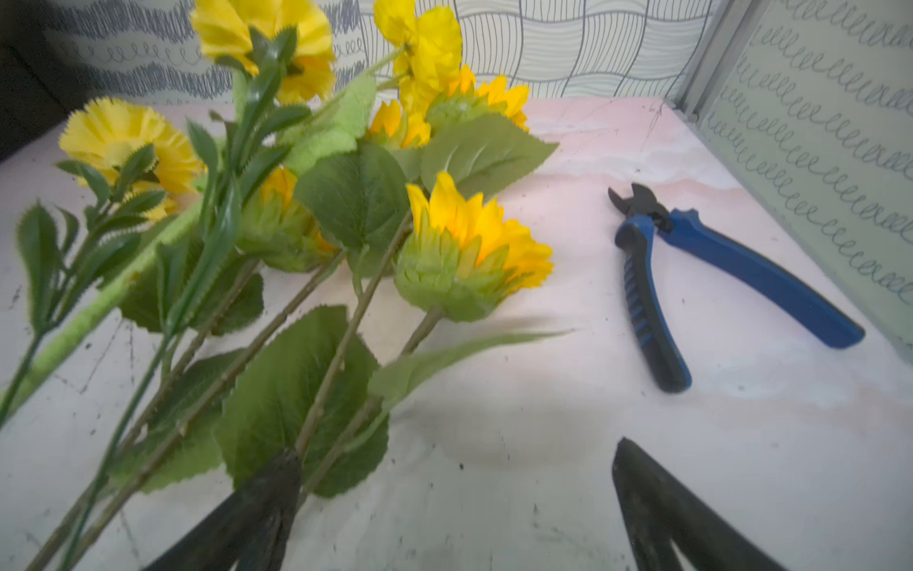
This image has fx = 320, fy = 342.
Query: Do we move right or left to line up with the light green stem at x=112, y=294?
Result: Left
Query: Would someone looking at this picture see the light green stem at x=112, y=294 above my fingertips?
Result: Yes
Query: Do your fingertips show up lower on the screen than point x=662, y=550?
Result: No
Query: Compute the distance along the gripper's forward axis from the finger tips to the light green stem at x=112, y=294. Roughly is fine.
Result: 5 centimetres
